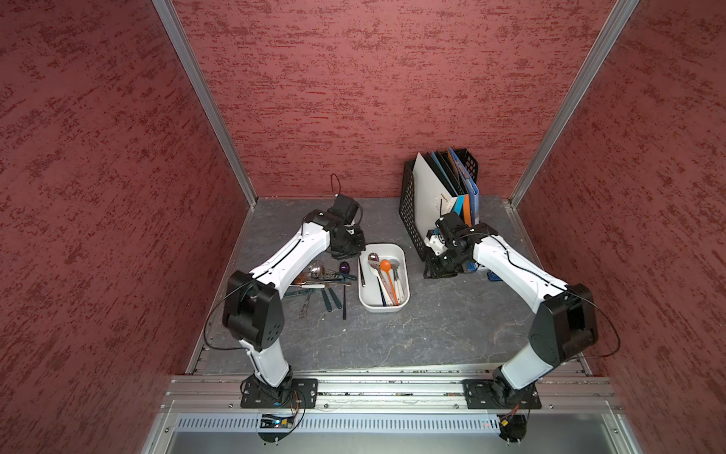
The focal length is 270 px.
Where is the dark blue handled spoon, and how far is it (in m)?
(373, 257), 1.014 m
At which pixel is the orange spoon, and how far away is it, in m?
(385, 265), 0.996 m
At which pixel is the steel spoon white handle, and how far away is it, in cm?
(394, 263), 101.0 cm
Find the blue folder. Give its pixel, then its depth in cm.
(474, 192), 84.6 cm
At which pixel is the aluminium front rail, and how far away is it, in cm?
(195, 392), 76.7 cm
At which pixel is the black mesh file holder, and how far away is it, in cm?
(470, 158), 101.7 cm
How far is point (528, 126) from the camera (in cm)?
99.2
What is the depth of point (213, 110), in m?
0.922
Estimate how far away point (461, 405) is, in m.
0.747
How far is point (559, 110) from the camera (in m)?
0.932
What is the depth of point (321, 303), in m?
0.922
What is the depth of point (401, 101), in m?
0.913
